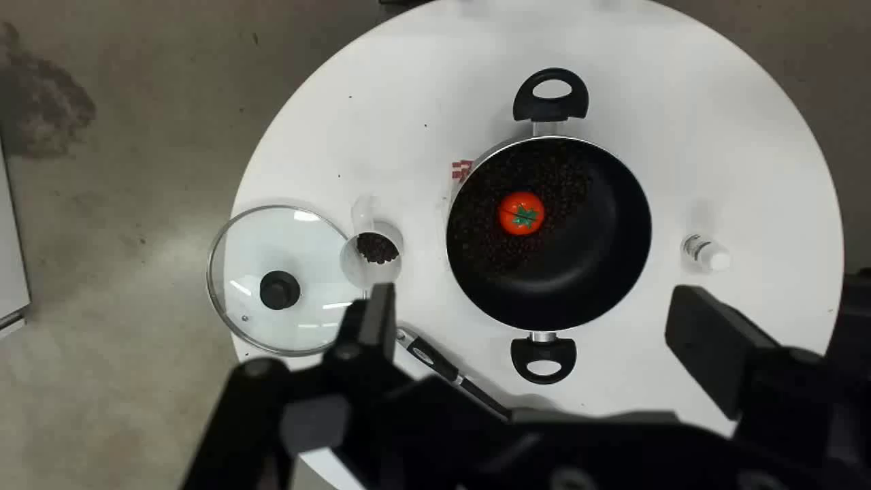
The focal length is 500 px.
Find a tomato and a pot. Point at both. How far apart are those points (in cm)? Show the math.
Tomato: pixel (521, 214), depth ≈ 68.7 cm
Pot: pixel (575, 268), depth ≈ 69.5 cm
Gap across the image ≈ 10.7 cm
Depth gap = 69.5 - 68.7 = 0.8 cm
Distance = √(gap across the image² + depth gap²) = √(10.7² + 0.8²) = 10.7 cm
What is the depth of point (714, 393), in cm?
13.5
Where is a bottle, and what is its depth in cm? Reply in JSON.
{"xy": [705, 254], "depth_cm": 63.1}
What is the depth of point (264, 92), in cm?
143.1
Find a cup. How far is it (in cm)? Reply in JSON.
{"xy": [364, 274], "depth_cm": 70.4}
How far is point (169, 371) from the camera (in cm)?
171.9
